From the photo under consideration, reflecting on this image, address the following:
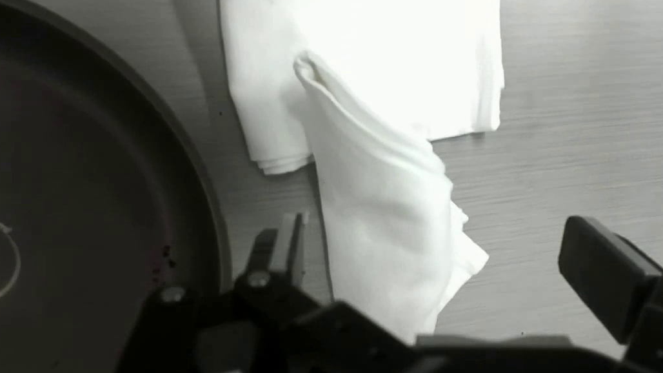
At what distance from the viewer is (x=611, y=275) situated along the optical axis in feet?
0.431

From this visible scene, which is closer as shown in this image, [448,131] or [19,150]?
[19,150]

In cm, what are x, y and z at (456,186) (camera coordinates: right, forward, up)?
(9.7, 36.6, 0.0)

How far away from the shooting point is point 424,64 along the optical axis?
1.096 feet

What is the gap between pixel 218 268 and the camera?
294 mm

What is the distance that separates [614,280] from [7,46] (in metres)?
0.331

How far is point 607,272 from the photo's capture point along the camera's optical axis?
13.3cm

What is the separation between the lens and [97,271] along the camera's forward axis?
32.2cm

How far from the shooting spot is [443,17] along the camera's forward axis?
32.9 centimetres

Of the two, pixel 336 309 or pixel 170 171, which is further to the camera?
pixel 170 171

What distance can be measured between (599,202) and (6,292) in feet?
1.473

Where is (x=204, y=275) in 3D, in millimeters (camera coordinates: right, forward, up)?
(-86, 322, -60)

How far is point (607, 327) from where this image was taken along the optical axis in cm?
13.5

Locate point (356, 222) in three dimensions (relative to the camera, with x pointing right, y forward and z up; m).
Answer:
(0.017, 0.319, -0.025)

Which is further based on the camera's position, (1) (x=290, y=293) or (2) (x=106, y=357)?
(2) (x=106, y=357)

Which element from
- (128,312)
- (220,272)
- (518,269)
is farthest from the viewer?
(518,269)

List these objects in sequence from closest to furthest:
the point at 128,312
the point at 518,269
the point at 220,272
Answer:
the point at 220,272 → the point at 128,312 → the point at 518,269

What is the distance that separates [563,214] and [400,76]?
186 mm

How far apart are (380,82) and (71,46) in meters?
0.192

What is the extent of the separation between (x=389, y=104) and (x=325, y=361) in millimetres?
265

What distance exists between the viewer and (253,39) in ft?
0.981

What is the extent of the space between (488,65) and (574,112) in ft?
0.302

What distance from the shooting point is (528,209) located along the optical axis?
38.3 cm
